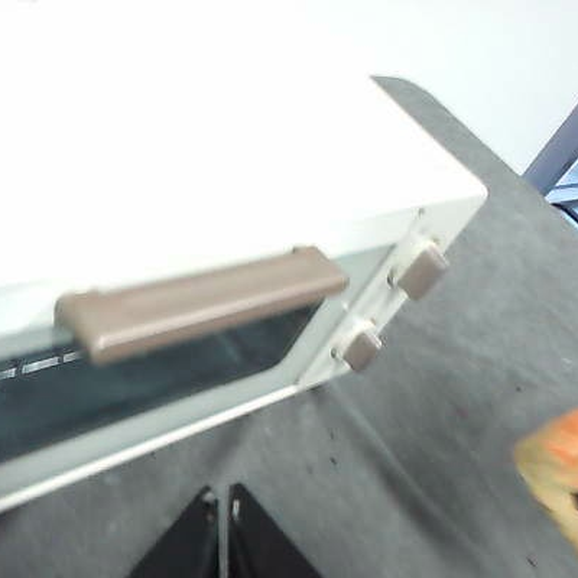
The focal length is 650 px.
- whats the distance to the handle from the gripper fingers
Tell me briefly.
- It's 13.3 centimetres.
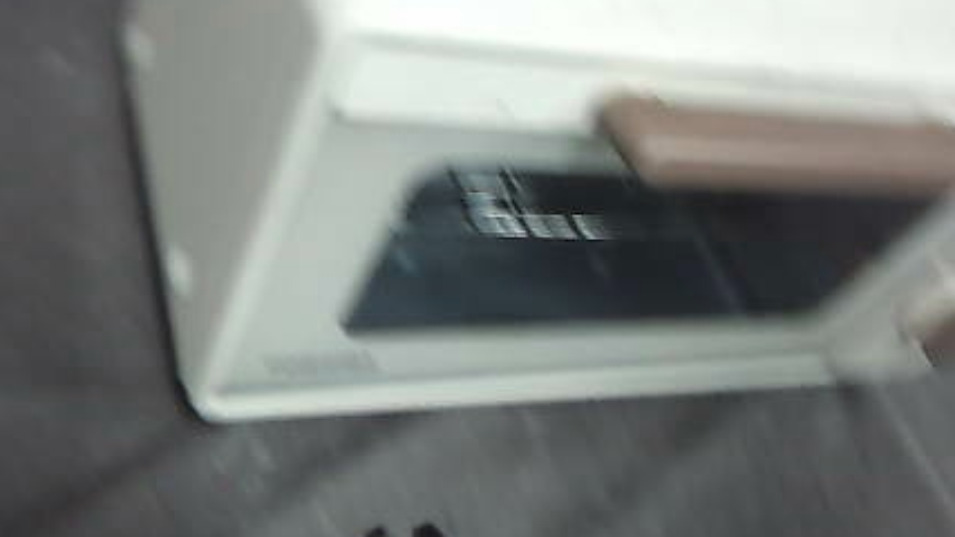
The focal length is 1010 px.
- whats the distance to the oven from the gripper fingers
Tell me briefly.
- It's 17.2 centimetres.
